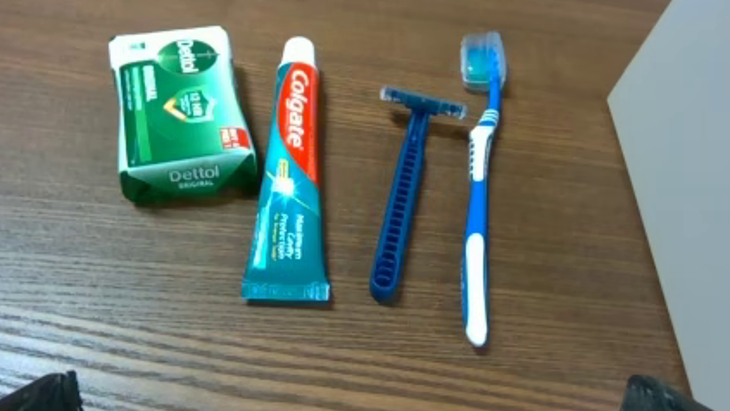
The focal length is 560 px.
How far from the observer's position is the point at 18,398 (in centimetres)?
8.0

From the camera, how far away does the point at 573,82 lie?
1.093 ft

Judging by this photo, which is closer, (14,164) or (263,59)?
(14,164)

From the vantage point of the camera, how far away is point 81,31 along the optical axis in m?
0.302

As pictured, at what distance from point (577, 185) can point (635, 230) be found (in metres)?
0.035

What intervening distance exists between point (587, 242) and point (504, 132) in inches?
2.88

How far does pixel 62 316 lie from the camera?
0.687ft

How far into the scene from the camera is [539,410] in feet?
0.702

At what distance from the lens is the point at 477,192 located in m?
0.262

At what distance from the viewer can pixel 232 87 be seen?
255mm

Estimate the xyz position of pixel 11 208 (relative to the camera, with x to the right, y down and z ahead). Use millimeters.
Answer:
(-150, 1, 233)

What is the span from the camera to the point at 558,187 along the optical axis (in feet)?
0.925

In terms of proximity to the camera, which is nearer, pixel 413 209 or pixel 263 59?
pixel 413 209

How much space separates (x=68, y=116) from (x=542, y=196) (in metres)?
0.234

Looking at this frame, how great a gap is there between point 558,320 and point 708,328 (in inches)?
2.38

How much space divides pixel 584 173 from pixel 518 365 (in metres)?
0.116

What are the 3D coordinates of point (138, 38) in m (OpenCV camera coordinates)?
(-0.108, -0.080, 0.266)

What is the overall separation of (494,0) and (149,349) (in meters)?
0.301

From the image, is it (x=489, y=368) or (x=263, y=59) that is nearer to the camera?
(x=489, y=368)

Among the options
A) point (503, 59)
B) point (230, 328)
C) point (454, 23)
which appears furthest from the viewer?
point (454, 23)

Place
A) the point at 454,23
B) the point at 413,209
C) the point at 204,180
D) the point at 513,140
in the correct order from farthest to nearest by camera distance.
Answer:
1. the point at 454,23
2. the point at 513,140
3. the point at 413,209
4. the point at 204,180

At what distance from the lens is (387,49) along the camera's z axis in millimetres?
328

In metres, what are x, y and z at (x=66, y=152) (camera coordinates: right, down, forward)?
(-0.137, -0.024, 0.253)
